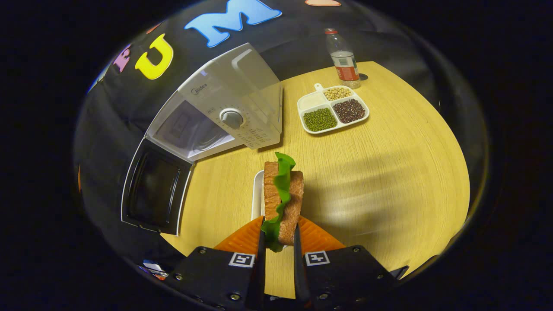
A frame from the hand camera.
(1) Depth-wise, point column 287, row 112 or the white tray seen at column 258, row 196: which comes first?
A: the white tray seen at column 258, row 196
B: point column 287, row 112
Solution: A
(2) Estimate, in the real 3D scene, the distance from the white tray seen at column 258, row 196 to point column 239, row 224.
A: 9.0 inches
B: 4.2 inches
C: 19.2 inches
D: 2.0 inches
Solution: B
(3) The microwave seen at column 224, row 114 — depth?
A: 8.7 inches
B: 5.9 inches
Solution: A
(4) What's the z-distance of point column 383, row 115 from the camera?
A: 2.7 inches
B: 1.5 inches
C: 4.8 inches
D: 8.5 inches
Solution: D
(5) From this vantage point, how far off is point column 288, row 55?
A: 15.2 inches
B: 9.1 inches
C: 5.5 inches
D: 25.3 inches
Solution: A
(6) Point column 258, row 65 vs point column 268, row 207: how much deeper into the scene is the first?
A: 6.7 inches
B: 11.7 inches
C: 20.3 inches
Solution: A
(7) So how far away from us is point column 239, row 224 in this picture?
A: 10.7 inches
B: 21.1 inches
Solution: A
